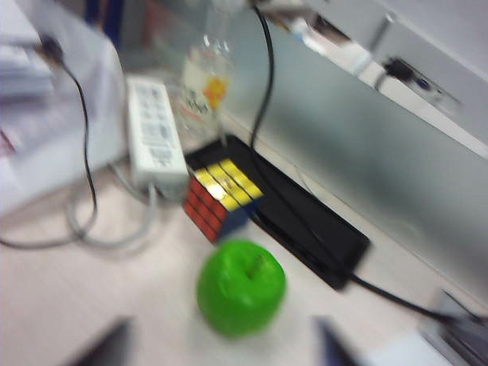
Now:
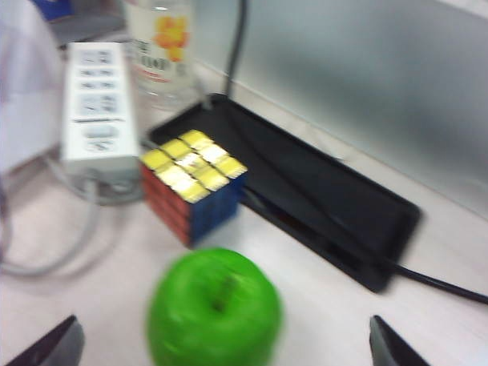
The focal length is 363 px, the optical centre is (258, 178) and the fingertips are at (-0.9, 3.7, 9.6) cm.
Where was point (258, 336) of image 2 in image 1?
[272, 296]
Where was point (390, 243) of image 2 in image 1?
[348, 259]
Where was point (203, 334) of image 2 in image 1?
[241, 288]
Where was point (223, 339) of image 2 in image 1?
[253, 294]
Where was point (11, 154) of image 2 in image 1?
[96, 158]
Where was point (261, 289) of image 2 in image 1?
[276, 268]
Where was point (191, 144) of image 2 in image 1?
[227, 170]
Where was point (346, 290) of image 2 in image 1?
[317, 285]
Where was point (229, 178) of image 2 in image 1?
[252, 199]
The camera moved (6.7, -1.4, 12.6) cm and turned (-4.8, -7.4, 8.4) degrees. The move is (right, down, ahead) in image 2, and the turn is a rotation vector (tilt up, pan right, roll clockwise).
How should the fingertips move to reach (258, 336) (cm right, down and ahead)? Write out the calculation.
Same point in image 1: (272, 296)
Lens distortion: small
With the camera's turn undone = (272, 296) rotated by (4.8, 7.4, -8.4) degrees = (333, 258)
Parallax in y = 258 - 336 = -78 px
Pixels from centre = 258 - 178 = 80 px
Depth = (focal length × move down - pixels from centre × move ahead) / parallax = (363 × (-1.4) - 80 × 12.6) / (-78) = (-508.2 - 1008) / (-78) = -1516.2 / (-78) = 19.4 cm
Right of the camera = (x - centre x) × depth / focal length = (258 - 258) × 19.4 / 363 = 0.0 cm
Down from the camera = (y - centre y) × depth / focal length = (336 - 178) × 19.4 / 363 = 8.4 cm
Offset = (right, down, depth) - fingertips = (0.0, 8.4, 19.4) - (-0.9, 3.7, 9.6) = (0.9, 4.7, 9.8) cm
Between the fingers? no
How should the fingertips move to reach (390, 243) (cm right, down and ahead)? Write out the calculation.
Same point in image 1: (348, 259)
Lens distortion: small
With the camera's turn undone = (348, 259) rotated by (4.8, 7.4, -8.4) degrees = (407, 213)
Parallax in y = 213 - 243 = -30 px
Pixels from centre = 213 - 178 = 35 px
Depth = (focal length × move down - pixels from centre × move ahead) / parallax = (363 × (-1.4) - 35 × 12.6) / (-30) = (-508.2 - 441) / (-30) = -949.2 / (-30) = 31.6 cm
Right of the camera = (x - centre x) × depth / focal length = (390 - 258) × 31.6 / 363 = 11.5 cm
Down from the camera = (y - centre y) × depth / focal length = (243 - 178) × 31.6 / 363 = 5.7 cm
Offset = (right, down, depth) - fingertips = (11.5, 5.7, 31.6) - (-0.9, 3.7, 9.6) = (12.4, 2.0, 22.0) cm
Between the fingers? no
